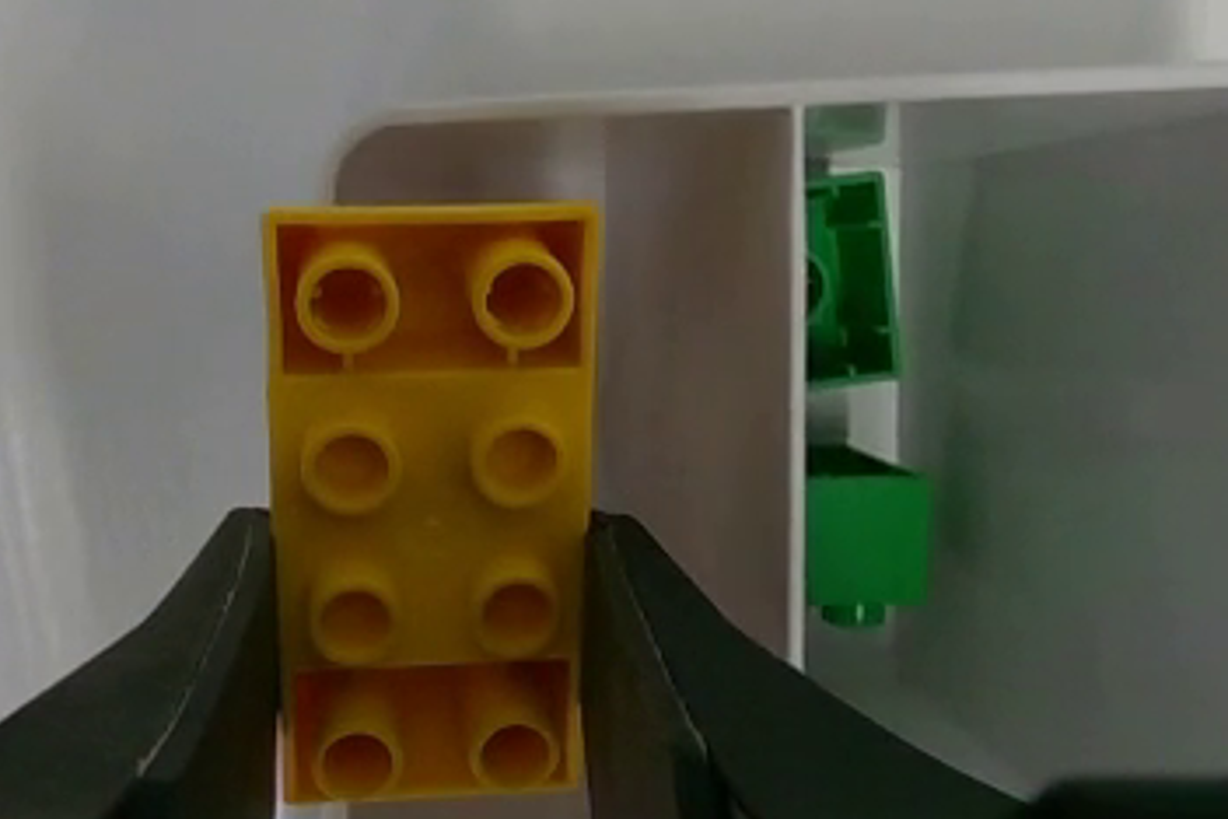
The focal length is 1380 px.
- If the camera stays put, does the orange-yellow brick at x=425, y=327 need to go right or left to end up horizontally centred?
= right
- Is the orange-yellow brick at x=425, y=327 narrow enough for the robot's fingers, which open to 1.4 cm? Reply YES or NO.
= NO
